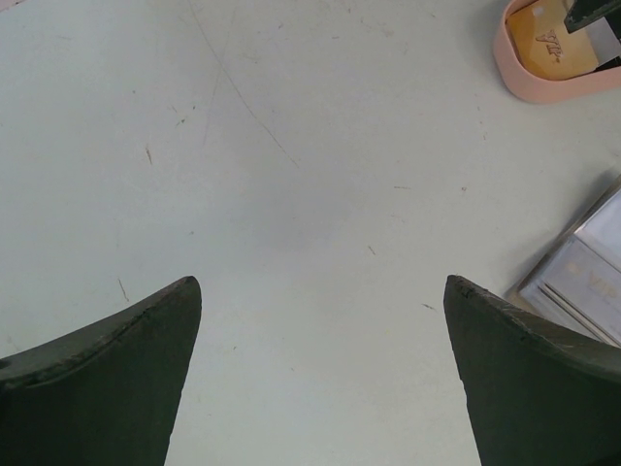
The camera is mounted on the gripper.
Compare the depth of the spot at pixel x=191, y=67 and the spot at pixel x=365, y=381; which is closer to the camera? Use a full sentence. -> When the spot at pixel x=191, y=67 and the spot at pixel x=365, y=381 are compared by distance to the camera, the closer is the spot at pixel x=365, y=381.
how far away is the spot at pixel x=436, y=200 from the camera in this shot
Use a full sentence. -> The spot at pixel x=436, y=200 is at a depth of 389 mm.
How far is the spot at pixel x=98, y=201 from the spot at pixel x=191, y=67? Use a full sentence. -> In the real scene, the spot at pixel x=98, y=201 and the spot at pixel x=191, y=67 are separated by 174 mm, point to point.
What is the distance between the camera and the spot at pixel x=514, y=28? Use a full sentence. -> The spot at pixel x=514, y=28 lies at roughly 393 mm from the camera.
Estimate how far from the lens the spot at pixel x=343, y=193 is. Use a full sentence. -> From the lens, the spot at pixel x=343, y=193 is about 402 mm away.
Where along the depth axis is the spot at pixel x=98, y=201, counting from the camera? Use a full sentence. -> From the viewpoint of this photo, the spot at pixel x=98, y=201 is 435 mm away.
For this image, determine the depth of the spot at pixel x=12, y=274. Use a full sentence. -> In camera coordinates, the spot at pixel x=12, y=274 has a depth of 428 mm.
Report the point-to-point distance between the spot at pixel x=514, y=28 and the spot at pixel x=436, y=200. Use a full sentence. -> The straight-line distance between the spot at pixel x=514, y=28 and the spot at pixel x=436, y=200 is 184 mm.
